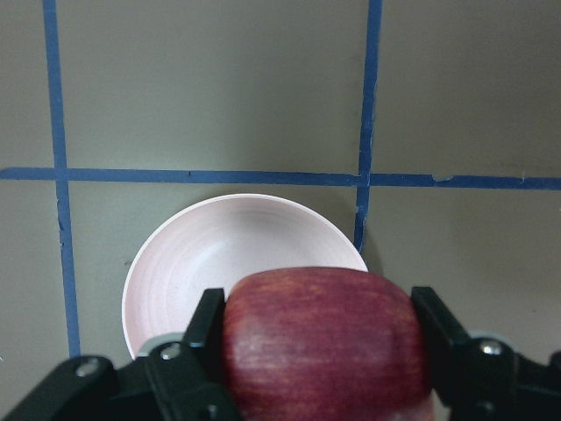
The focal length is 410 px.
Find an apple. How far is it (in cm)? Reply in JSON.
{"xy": [322, 342], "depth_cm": 12.1}
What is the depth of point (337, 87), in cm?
30.8
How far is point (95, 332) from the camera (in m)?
0.347
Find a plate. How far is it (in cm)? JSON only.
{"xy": [230, 237], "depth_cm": 32.4}
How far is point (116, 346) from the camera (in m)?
0.350
